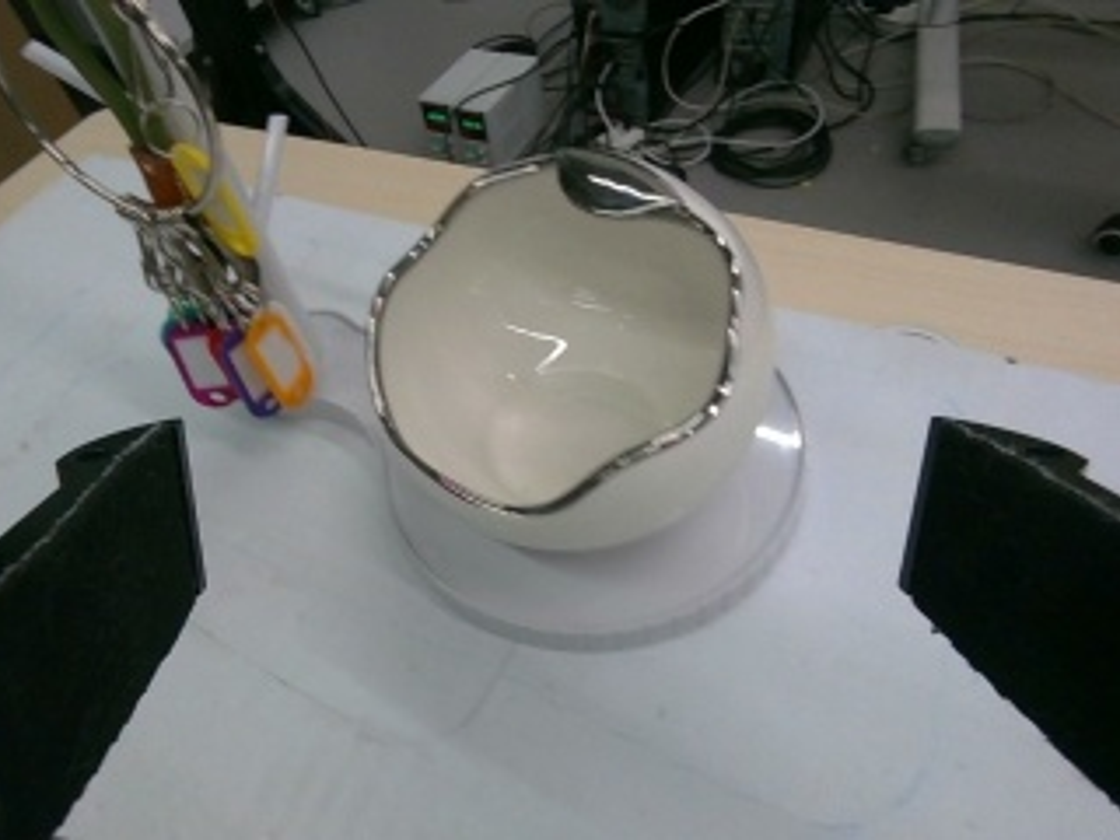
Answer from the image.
Operator: Tell me if the bowl at column 568, row 327 would slide into a 7.3 centimetres opening without touching the sides. Format: JSON
Robot: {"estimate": false}
